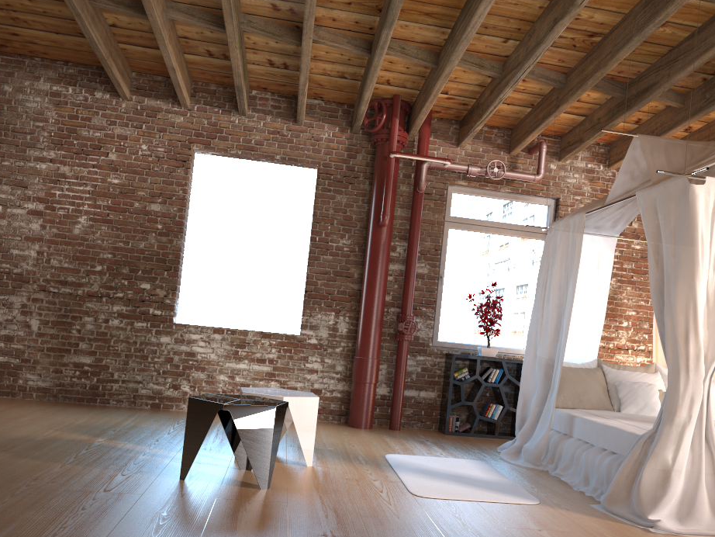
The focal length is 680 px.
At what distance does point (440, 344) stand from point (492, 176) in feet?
6.14

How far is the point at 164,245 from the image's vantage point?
7.12m

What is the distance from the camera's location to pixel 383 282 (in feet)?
23.1

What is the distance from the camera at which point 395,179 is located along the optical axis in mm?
7161

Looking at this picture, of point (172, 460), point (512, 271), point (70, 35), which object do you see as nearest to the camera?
point (172, 460)

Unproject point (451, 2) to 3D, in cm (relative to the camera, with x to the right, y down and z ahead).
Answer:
(70, -198, 524)

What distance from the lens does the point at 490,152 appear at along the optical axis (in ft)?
24.9

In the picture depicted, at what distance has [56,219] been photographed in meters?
7.03

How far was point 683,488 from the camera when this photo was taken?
3835 mm

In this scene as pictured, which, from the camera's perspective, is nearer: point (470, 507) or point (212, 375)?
point (470, 507)

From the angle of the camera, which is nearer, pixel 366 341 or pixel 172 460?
pixel 172 460

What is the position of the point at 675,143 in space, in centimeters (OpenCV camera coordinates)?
(236, -93, 502)

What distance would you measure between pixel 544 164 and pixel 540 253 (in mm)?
1014

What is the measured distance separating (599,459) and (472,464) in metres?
1.07

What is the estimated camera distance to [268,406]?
3985mm

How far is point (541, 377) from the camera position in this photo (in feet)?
19.0

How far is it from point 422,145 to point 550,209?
1675 mm

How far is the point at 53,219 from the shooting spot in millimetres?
7028

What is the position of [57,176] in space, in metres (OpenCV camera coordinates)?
(-2.98, -0.90, 7.07)

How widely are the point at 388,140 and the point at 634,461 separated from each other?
419 cm

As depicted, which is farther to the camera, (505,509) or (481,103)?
(481,103)

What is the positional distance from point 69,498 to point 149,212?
4135 mm

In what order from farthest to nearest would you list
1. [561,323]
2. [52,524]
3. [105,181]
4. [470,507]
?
[105,181], [561,323], [470,507], [52,524]
